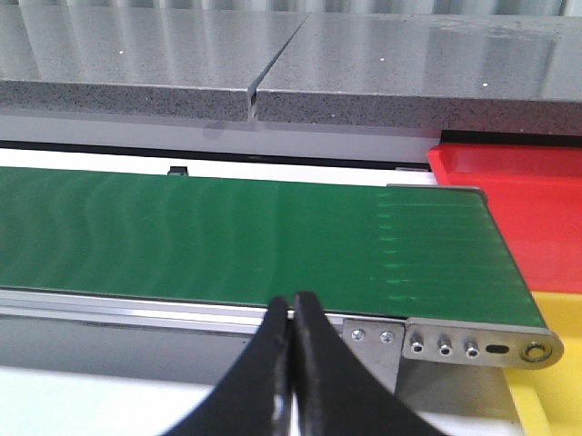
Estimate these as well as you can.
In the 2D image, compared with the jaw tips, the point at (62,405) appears lower.
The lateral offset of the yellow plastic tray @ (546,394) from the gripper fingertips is 161 millimetres to the right.
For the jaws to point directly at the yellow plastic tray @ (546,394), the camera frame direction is down.
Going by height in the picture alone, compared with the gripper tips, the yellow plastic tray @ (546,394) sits lower.
